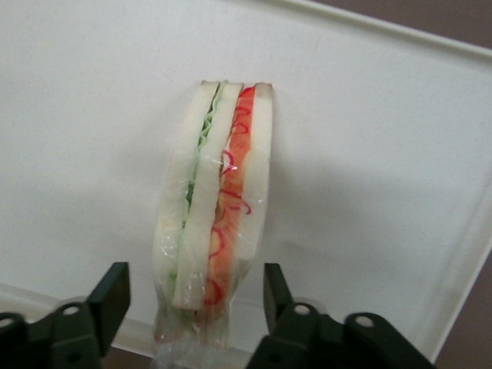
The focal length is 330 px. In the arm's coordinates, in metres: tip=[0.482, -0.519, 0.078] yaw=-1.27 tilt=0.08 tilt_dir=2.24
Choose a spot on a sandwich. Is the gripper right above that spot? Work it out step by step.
Sandwich: pixel (216, 209)
Spot straight below the gripper: (198, 275)
Offset right in the picture ≈ 0.009 m
Offset up in the picture ≈ 0.034 m
Picture right, in the arm's axes = (cos(yaw), sin(yaw)) = (cos(-1.27), sin(-1.27)) = (0.296, -0.955)
Picture up, in the arm's axes = (-sin(yaw), cos(yaw)) = (0.955, 0.296)
Move = offset right * picture right + offset up * picture up = 0.009 * (0.296, -0.955) + 0.034 * (0.955, 0.296) = (0.035, 0.001) m
Target = tip + move = (0.482, -0.519) + (0.035, 0.001) = (0.517, -0.518) m
Distance to move = sqrt(0.035^2 + 0.001^2) = 0.035 m
Lined up (within 0.02 m)? 0.035 >= 0.02, so no
